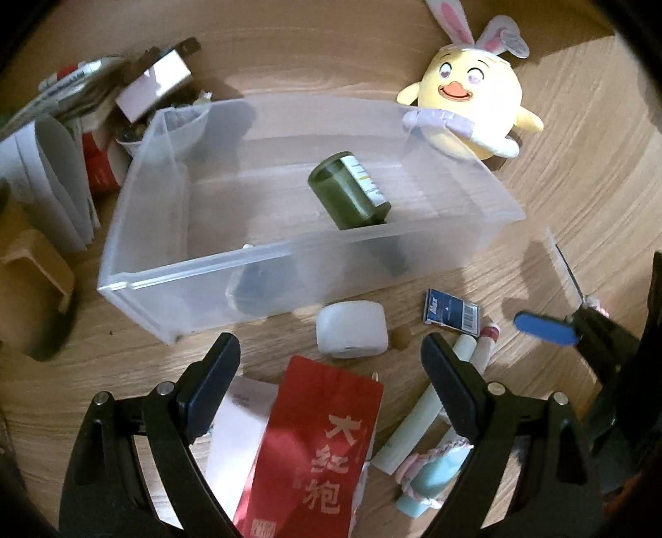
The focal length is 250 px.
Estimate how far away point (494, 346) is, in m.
0.169
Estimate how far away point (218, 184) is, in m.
0.210
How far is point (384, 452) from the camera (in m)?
0.110
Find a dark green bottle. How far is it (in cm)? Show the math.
Position in the image: (351, 195)
Opposite edges: (327, 211), (371, 178)
Size in pixels = √((371 − 327)² + (211 − 178)²) = 55 px
Physical size ≈ 3.8 cm
Distance = focal length × physical size / size in pixels = 250 × 3.8 / 55 = 17.3 cm
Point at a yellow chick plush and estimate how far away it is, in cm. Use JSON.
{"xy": [471, 104], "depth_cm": 22.9}
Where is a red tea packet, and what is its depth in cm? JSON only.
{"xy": [318, 447], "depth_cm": 9.6}
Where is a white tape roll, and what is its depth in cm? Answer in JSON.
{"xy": [351, 329], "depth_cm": 12.4}
